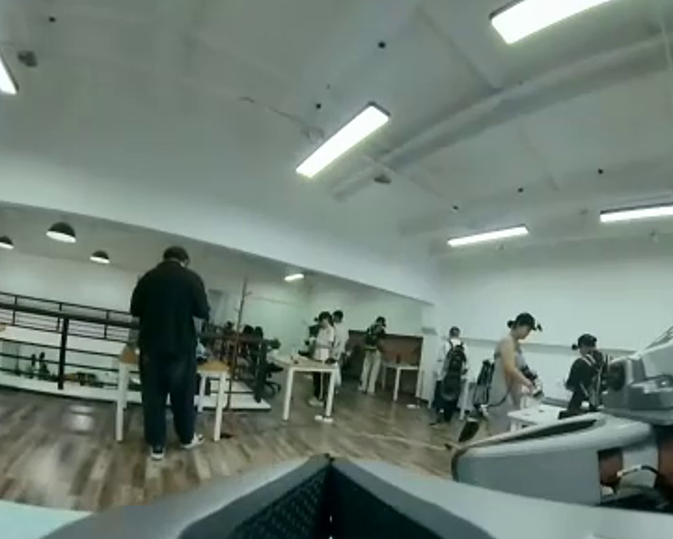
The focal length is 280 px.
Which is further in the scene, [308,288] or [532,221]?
[308,288]

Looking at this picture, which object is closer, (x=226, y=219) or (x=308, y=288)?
(x=226, y=219)

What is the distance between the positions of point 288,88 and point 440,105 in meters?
1.544

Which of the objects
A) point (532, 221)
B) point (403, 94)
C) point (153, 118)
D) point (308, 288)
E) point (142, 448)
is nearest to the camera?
point (142, 448)

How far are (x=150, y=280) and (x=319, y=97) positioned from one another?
2.433 metres

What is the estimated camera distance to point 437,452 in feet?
8.726

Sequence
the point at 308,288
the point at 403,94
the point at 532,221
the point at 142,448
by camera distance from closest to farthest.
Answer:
the point at 142,448, the point at 403,94, the point at 532,221, the point at 308,288

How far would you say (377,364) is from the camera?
555.0cm

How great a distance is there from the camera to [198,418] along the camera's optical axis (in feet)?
8.652

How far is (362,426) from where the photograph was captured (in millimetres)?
3331

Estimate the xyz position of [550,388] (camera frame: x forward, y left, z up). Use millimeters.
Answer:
(3669, -3530, -1802)

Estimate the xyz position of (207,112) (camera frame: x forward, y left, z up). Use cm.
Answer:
(312.3, 152.3, 195.1)

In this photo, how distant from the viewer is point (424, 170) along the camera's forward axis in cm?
364.9

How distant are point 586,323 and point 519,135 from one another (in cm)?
309.7

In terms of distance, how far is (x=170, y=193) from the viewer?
10.403ft

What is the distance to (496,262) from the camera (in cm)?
496.2

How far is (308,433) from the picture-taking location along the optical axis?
2.794 metres

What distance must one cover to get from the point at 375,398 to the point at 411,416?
117.5cm

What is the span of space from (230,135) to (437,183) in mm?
2844

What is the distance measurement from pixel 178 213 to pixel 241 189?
2.968ft

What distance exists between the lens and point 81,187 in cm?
256.0

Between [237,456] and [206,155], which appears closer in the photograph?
[237,456]

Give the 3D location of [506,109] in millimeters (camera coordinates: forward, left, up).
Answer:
(2380, -1603, 1592)
